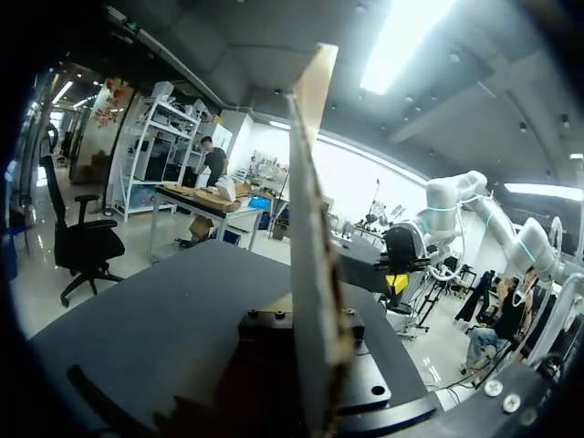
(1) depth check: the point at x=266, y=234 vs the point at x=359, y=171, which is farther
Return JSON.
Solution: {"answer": "point at x=359, y=171"}
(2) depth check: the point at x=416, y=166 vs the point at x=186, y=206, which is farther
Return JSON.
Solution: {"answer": "point at x=416, y=166"}
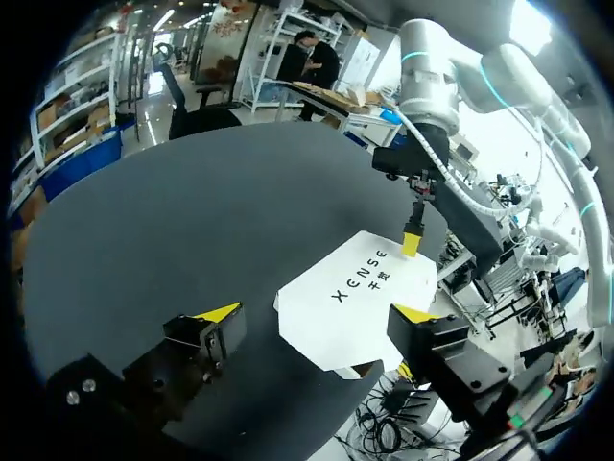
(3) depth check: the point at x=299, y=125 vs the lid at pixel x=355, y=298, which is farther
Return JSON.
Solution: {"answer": "point at x=299, y=125"}
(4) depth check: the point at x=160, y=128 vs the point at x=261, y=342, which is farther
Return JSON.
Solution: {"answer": "point at x=160, y=128"}
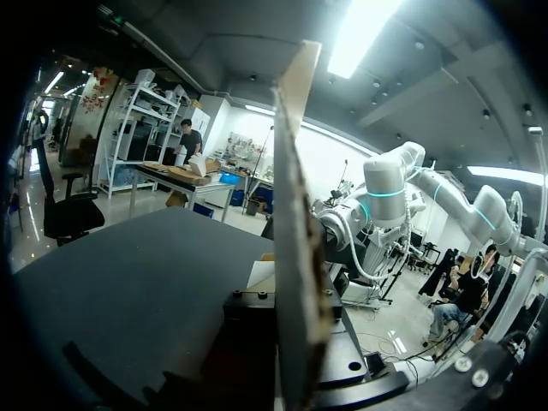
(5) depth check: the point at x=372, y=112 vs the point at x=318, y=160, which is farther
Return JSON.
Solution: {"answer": "point at x=318, y=160"}
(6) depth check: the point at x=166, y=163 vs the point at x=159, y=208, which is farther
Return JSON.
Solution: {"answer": "point at x=166, y=163"}
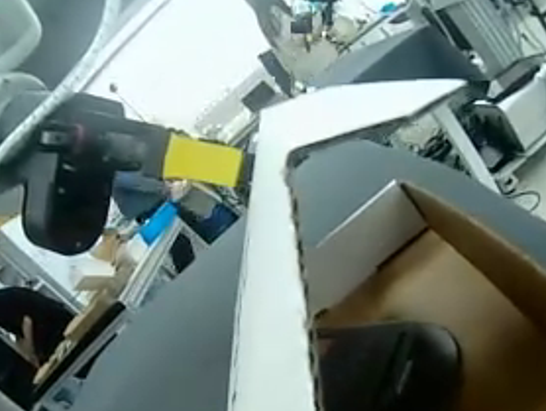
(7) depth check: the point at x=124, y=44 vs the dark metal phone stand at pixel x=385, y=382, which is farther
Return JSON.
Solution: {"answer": "point at x=124, y=44"}
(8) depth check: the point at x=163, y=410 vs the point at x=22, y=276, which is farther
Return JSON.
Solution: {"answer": "point at x=22, y=276"}
